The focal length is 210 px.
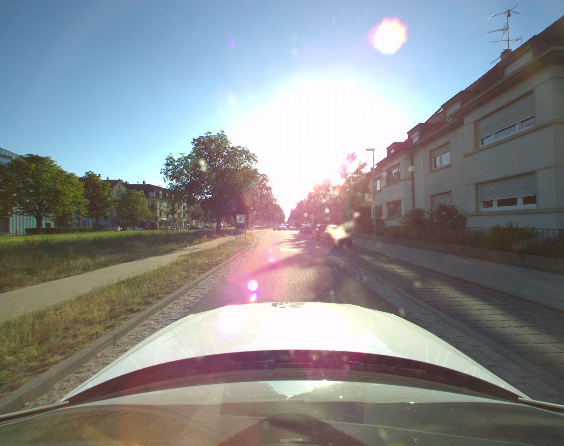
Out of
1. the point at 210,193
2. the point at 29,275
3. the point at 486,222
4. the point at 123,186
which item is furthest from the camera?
the point at 123,186

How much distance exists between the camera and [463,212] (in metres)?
12.0

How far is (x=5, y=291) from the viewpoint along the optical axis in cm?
478

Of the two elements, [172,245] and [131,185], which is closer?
[172,245]

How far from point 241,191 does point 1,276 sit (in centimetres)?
2047

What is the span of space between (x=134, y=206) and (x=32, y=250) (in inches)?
1531

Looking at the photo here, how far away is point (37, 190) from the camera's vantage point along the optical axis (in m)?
28.0

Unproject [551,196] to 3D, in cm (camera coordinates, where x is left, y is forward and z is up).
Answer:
(-934, 743, 89)

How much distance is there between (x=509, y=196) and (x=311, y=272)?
927cm

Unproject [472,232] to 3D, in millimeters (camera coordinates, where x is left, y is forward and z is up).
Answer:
(-8836, 9987, -486)

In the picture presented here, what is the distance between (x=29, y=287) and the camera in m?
5.10

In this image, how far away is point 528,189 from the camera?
8.23 m

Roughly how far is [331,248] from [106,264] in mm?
11144

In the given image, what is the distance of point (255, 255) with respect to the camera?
34.2 feet

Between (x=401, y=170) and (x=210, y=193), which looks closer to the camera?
(x=401, y=170)

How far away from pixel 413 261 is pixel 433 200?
9.01m

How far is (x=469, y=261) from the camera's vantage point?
294 inches

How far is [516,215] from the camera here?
337 inches

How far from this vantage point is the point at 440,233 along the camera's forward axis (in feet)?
38.6

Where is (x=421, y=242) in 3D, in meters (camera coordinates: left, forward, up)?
(-7.10, 11.08, -1.05)

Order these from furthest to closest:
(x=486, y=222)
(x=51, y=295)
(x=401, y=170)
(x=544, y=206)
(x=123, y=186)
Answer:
1. (x=123, y=186)
2. (x=401, y=170)
3. (x=486, y=222)
4. (x=544, y=206)
5. (x=51, y=295)

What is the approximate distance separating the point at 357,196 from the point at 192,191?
2078cm

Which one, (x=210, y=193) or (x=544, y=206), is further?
(x=210, y=193)
